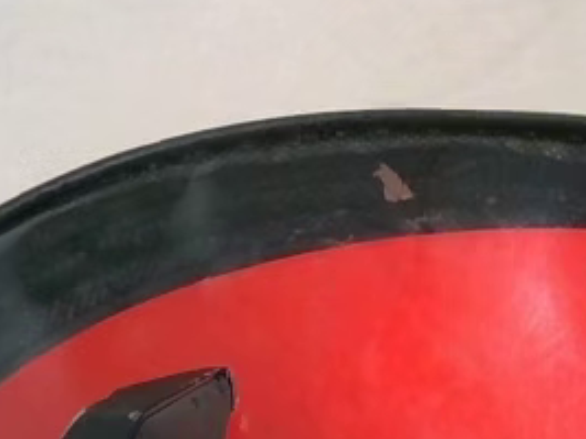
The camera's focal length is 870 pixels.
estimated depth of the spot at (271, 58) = 20 cm.
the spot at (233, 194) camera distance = 13 cm.
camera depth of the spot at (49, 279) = 13 cm.
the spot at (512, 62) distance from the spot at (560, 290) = 8 cm.
